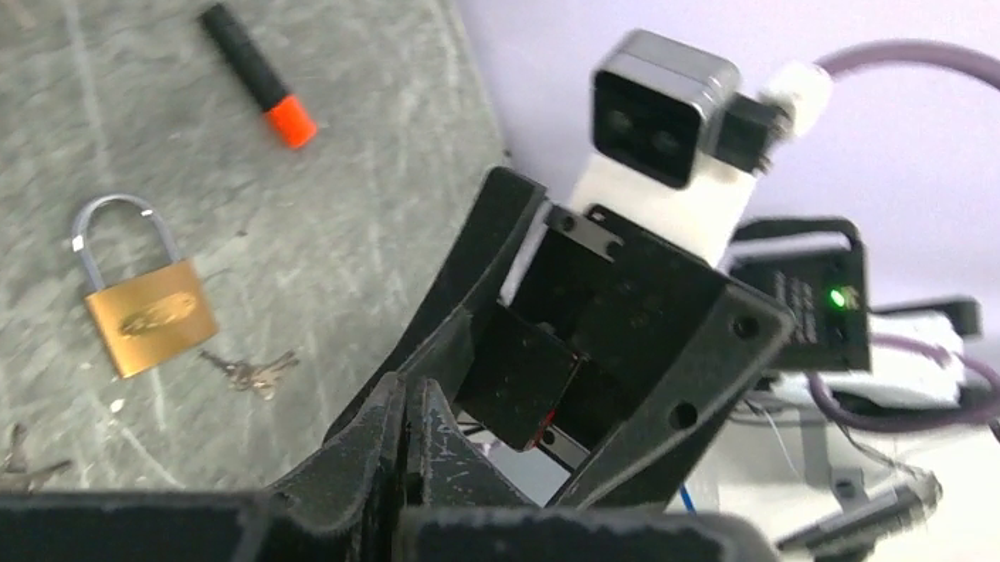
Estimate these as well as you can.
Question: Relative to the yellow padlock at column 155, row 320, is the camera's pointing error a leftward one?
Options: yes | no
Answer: no

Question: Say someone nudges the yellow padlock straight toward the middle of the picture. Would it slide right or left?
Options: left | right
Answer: right

